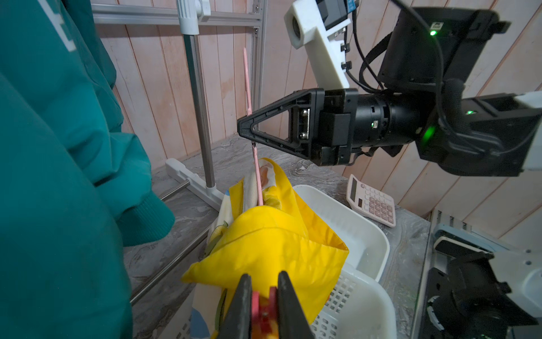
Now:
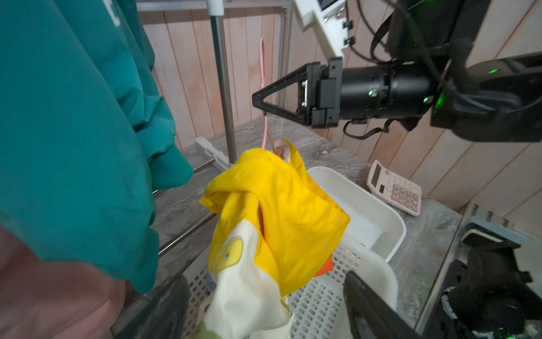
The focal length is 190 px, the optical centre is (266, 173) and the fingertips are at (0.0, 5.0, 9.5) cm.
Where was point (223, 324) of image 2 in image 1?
out of view
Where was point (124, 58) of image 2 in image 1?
[81, 92]
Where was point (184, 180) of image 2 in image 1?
[164, 233]
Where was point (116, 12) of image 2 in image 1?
[69, 33]
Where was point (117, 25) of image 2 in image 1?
[71, 49]
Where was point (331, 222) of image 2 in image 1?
[335, 265]
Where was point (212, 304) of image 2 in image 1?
out of view
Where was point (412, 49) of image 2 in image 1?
[408, 83]
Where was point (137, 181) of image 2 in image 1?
[104, 265]
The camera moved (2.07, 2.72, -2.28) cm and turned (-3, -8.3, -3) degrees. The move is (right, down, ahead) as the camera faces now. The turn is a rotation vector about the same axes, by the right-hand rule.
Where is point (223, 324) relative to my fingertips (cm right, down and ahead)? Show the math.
In image 1: out of view, so can't triangulate
Depth by eye ≈ 9.9 cm
Right of the camera ≈ -2.2 cm
Down from the camera ≈ 7.3 cm
From the fingertips = (right, down, depth) - fingertips = (-2.2, 7.3, 9.9) - (0.0, 5.0, 9.5) = (-2.2, 2.3, 0.4) cm
Between the fingers? no
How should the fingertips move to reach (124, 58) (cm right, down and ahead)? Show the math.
In image 1: (81, 92)
Lens distortion: small, but non-square pixels can throw off triangulation
Depth by eye ≈ 14.2 cm
Right of the camera ≈ -10.6 cm
Down from the camera ≈ -8.1 cm
From the fingertips = (right, down, depth) - fingertips = (-10.6, -8.1, 14.2) - (0.0, 5.0, 9.5) = (-10.6, -13.1, 4.7) cm
Between the fingers? no
